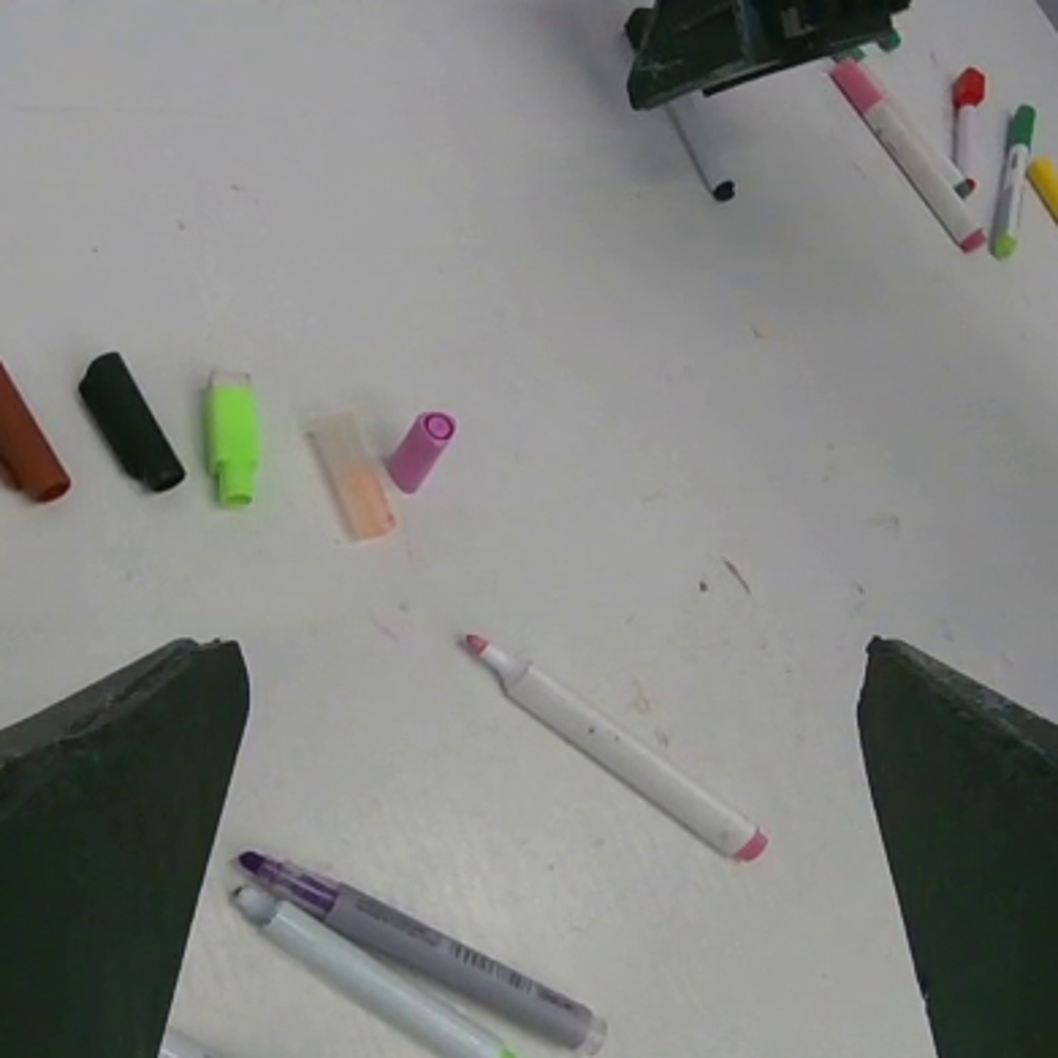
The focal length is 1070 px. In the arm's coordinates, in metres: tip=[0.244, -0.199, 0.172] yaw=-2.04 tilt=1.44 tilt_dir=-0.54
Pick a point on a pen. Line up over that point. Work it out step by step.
Pen: at (359, 918)
Where the gripper would land: (287, 885)
Error right in the picture ≈ 0.019 m
Error up in the picture ≈ -0.006 m
Picture right, in the arm's axes = (cos(yaw), sin(yaw)) = (cos(-2.04), sin(-2.04)) = (-0.452, -0.892)
Picture up, in the arm's axes = (-sin(yaw), cos(yaw)) = (0.892, -0.452)
Move = error right × picture right + error up × picture up = 0.019 × (-0.452, -0.892) + (-0.006) × (0.892, -0.452) = (-0.014, -0.014) m
Target = tip + move = (0.244, -0.199) + (-0.014, -0.014) = (0.230, -0.213) m
Length of the move = √((-0.014)² + (-0.014)²) = 0.01980 m
Lined up before moving (within 0.02 m)? 0.01980 < 0.02, so yes
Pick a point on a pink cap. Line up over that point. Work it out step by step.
Pink cap: at (413, 459)
Where the gripper would land: (287, 885)
Error right in the picture ≈ 0.019 m
Error up in the picture ≈ 0.125 m
Picture right, in the arm's axes = (cos(yaw), sin(yaw)) = (cos(-2.04), sin(-2.04)) = (-0.452, -0.892)
Picture up, in the arm's axes = (-sin(yaw), cos(yaw)) = (0.892, -0.452)
Move = error right × picture right + error up × picture up = 0.019 × (-0.452, -0.892) + 0.125 × (0.892, -0.452) = (0.103, -0.073) m
Target = tip + move = (0.244, -0.199) + (0.103, -0.073) = (0.347, -0.272) m
Length of the move = √(0.103² + (-0.073)²) = 0.126 m
Lined up before moving (within 0.02 m)? 0.126 ≥ 0.02, so no
